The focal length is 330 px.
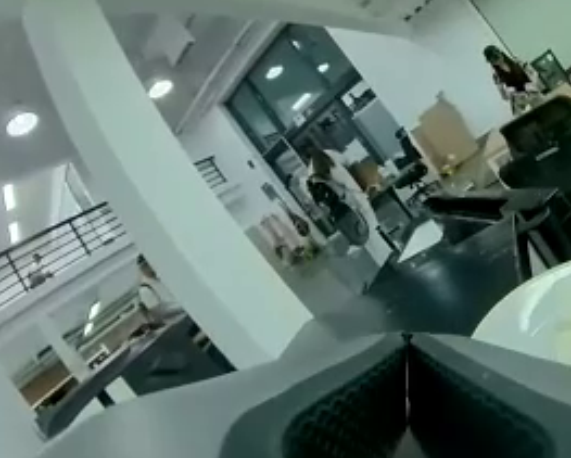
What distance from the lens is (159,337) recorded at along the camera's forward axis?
1319mm

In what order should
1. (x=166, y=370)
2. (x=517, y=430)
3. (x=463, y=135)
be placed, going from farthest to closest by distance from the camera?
(x=463, y=135), (x=166, y=370), (x=517, y=430)

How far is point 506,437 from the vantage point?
58 mm

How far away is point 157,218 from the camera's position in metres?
1.00

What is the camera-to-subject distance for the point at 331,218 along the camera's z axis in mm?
2977

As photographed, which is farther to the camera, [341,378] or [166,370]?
[166,370]

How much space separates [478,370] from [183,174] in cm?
112.8

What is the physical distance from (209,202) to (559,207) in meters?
1.02

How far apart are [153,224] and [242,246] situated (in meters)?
0.28

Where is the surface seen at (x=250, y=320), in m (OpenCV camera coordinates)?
(-0.108, 0.268, 1.009)

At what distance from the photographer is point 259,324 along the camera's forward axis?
3.339 feet

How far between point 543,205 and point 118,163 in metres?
1.07

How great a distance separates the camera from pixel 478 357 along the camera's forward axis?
0.08 m

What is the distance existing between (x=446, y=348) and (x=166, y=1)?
215.9cm

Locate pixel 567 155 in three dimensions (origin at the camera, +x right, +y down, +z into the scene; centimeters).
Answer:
(94.6, -23.4, 81.7)

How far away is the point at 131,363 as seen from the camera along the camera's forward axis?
1210 millimetres

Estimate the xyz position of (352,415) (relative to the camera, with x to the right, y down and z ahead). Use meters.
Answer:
(0.015, 0.051, 0.084)

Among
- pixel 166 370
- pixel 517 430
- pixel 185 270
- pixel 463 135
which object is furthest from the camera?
pixel 463 135

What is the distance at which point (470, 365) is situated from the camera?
0.07m

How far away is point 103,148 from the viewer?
1013 mm

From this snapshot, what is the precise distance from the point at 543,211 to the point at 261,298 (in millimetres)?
904

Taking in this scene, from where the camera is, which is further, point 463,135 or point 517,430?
point 463,135

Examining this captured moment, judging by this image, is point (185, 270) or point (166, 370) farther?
point (166, 370)
